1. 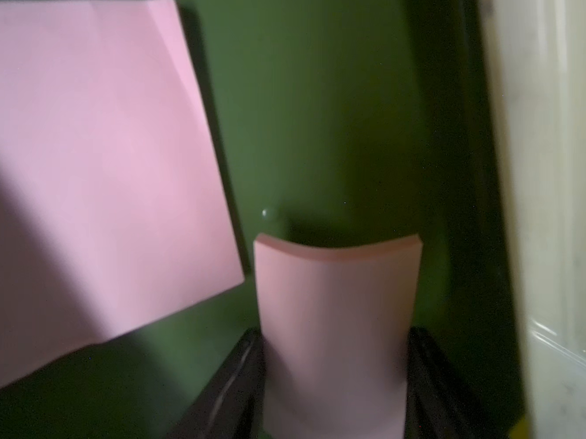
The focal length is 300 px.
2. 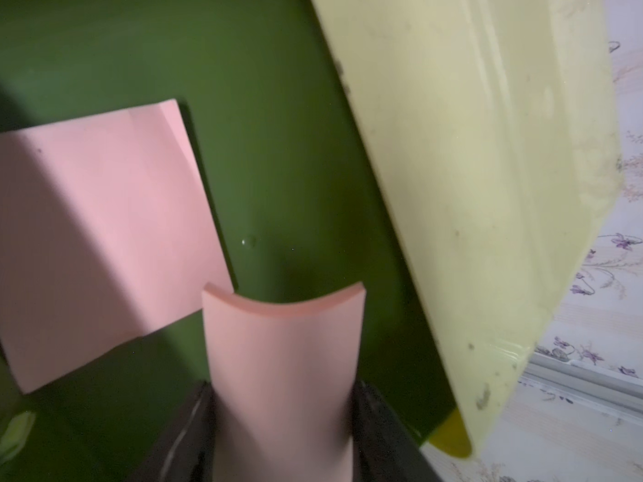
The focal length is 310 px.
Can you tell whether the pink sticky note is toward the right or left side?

left

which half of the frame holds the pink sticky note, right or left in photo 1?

left

